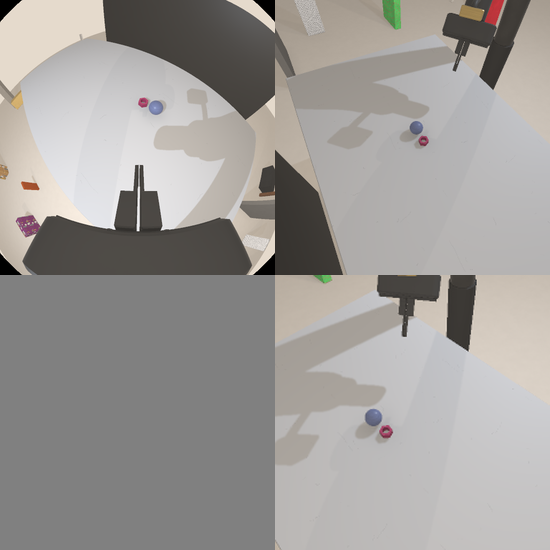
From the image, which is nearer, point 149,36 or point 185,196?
point 185,196

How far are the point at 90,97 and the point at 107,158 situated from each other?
0.676 feet

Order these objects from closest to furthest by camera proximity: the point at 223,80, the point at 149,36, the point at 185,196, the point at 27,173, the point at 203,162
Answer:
the point at 185,196 < the point at 203,162 < the point at 223,80 < the point at 149,36 < the point at 27,173

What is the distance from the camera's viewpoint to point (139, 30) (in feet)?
1.73

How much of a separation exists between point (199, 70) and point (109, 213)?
791 millimetres

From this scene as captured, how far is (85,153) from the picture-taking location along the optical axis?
256mm

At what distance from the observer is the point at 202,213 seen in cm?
20.6

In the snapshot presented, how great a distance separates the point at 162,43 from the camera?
1.756 feet

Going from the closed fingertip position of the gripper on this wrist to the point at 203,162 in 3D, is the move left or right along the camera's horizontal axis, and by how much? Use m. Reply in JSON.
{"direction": "right", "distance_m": 0.175}

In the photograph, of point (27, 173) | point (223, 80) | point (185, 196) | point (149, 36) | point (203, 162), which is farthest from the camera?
point (27, 173)

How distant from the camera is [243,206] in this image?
0.85m

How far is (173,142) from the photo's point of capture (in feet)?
0.91

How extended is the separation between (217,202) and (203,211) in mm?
51

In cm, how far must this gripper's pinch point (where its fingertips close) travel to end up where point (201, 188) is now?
20.6

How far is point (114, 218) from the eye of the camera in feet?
0.66

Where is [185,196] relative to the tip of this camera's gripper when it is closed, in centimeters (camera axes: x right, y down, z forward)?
(11.3, 9.9, 8.6)

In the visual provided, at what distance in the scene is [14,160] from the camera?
1.03 meters

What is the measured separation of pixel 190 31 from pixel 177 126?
0.57m

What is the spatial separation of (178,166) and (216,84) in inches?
23.47

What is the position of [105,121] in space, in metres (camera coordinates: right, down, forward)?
(-0.086, -0.043, 0.293)

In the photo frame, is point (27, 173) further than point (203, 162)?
Yes

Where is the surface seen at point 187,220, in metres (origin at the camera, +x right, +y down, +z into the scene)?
(0.123, 0.202, 0.201)

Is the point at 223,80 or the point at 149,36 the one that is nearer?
the point at 223,80

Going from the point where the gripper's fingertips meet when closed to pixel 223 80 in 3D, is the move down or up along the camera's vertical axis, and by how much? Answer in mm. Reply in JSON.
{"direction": "up", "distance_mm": 371}

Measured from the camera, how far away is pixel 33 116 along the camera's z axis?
0.29m

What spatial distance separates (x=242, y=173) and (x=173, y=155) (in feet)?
0.91

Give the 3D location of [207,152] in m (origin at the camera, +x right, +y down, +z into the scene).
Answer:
(0.195, 0.042, 0.271)
